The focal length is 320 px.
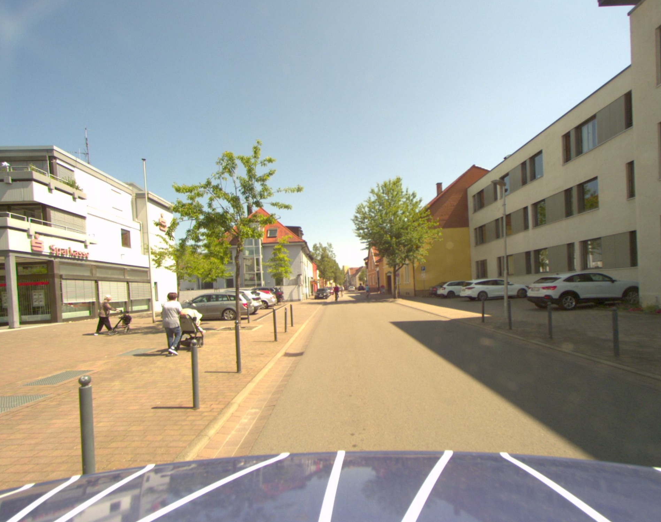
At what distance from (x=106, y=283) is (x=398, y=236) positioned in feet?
75.1

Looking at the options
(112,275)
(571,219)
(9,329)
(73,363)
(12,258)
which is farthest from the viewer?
(112,275)

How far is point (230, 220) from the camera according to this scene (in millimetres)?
12192

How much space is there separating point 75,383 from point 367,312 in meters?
14.0

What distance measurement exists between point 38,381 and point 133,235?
69.9 feet

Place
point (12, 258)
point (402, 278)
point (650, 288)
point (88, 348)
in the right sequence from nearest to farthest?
point (88, 348) → point (650, 288) → point (12, 258) → point (402, 278)

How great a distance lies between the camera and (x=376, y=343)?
29.4 feet

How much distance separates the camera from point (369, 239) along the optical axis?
98.8 ft

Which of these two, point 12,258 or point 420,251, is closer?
point 12,258

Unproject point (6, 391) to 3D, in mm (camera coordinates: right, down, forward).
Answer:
(-5687, 2313, 5595)

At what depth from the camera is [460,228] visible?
32.8 m

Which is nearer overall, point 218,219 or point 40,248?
point 218,219

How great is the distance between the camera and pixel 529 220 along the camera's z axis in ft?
75.6

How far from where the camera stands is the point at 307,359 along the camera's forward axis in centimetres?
761

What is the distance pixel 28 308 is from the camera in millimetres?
18549

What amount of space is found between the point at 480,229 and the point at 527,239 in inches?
310

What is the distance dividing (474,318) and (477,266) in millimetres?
20306

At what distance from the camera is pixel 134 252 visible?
977 inches

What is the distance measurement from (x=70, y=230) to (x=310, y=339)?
16142 millimetres

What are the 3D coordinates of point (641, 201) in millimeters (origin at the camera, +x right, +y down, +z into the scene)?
(11654, -2211, 11706)

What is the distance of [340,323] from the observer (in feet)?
46.0

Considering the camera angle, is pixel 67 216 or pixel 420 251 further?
pixel 420 251

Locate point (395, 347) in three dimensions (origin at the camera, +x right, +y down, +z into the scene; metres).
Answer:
(1.74, 2.29, 8.14)
